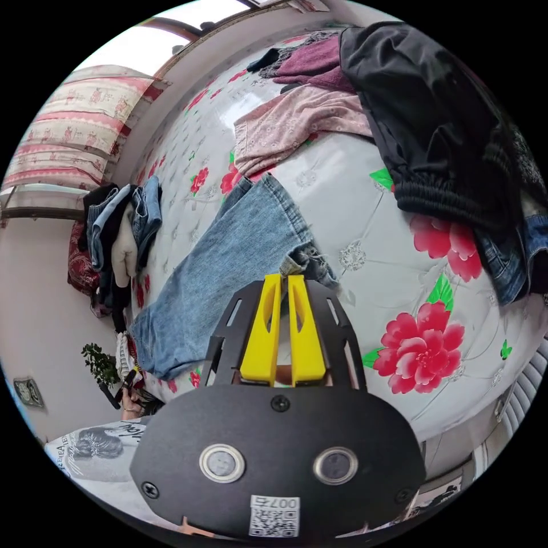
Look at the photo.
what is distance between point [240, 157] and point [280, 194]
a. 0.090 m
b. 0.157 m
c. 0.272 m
b.
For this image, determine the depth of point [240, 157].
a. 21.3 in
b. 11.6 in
b.
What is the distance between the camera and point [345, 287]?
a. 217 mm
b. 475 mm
a.
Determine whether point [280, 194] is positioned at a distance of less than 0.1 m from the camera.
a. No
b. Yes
a.
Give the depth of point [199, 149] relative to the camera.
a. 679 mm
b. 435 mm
b.
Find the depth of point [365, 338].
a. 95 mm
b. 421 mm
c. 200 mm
c.
